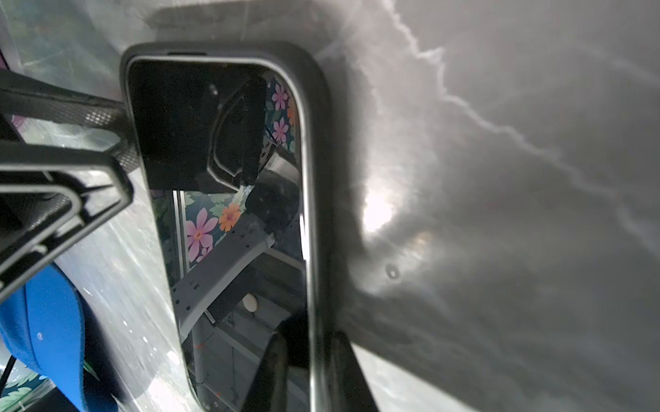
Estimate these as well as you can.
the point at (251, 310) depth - 115 mm.
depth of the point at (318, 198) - 78 mm.
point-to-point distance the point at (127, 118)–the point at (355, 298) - 94 mm.
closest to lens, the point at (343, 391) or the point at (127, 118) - The point at (343, 391).
